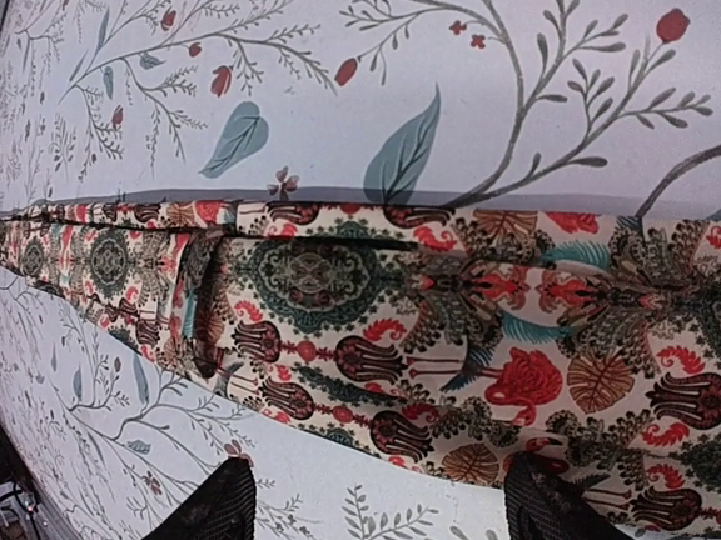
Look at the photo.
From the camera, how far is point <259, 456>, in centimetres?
It's about 14.2 centimetres away.
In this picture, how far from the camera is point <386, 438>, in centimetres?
About 10.6 centimetres.
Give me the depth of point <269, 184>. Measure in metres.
0.126 metres from the camera.
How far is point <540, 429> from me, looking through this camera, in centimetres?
It's 8.5 centimetres away.
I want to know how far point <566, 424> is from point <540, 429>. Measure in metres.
Around 0.006 metres, point to point.
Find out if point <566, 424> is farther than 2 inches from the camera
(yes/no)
Yes.
